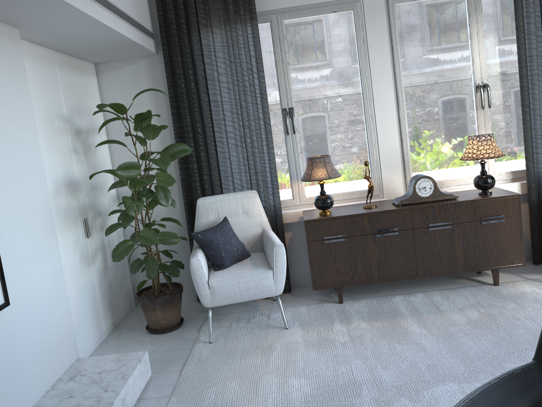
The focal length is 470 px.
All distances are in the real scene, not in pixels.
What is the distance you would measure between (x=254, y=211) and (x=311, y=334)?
0.96 metres

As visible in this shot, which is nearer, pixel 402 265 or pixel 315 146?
pixel 402 265

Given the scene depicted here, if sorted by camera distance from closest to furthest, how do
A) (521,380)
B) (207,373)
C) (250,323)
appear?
1. (521,380)
2. (207,373)
3. (250,323)

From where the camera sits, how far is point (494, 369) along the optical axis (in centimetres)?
214

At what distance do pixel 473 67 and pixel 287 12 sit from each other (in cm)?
141

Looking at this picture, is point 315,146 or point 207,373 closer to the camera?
point 207,373

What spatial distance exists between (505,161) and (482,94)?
0.55m

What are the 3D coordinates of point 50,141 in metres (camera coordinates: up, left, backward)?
(0.25, 1.28, -2.73)

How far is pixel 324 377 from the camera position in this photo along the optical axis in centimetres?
227

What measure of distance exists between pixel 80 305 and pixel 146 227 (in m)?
0.61

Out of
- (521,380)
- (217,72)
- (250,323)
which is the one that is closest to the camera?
(521,380)

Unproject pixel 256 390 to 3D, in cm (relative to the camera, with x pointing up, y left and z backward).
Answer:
(-98, 7, -224)

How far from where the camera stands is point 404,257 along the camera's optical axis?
309cm

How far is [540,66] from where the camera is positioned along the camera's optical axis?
3279mm

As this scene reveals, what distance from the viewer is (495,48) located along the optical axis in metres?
3.41

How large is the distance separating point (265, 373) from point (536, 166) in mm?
2417

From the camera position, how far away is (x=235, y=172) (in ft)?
11.2

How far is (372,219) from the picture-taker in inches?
121

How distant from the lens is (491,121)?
347 centimetres

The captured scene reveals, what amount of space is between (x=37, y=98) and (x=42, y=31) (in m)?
0.39

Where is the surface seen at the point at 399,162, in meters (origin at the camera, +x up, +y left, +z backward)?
(0.16, -0.96, -3.51)

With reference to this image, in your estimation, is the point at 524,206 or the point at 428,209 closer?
the point at 428,209

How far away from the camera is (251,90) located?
336 cm
